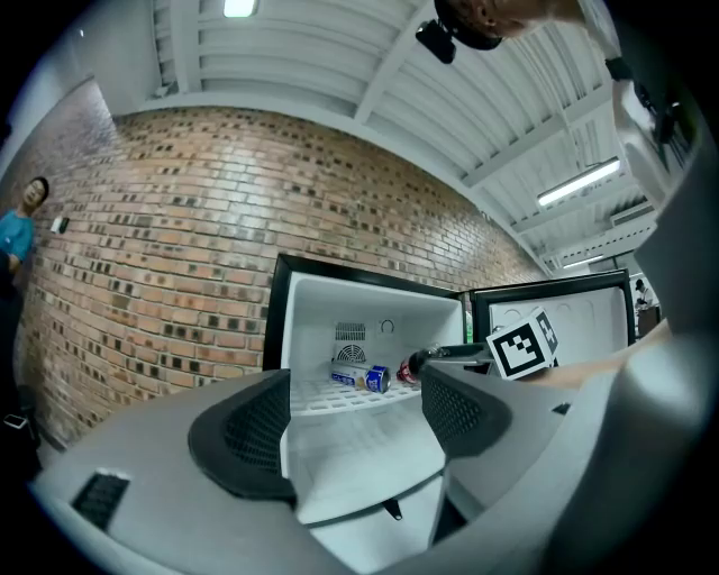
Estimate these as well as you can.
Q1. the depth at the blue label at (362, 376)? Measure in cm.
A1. 32.3 cm

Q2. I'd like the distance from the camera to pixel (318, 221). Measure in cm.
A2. 79.4 cm

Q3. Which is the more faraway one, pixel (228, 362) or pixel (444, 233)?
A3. Pixel (444, 233)

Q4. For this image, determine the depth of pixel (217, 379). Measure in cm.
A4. 48.6 cm

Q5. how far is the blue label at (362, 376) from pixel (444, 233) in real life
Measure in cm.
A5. 129.7 cm

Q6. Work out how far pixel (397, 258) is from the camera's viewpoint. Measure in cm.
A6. 95.4 cm

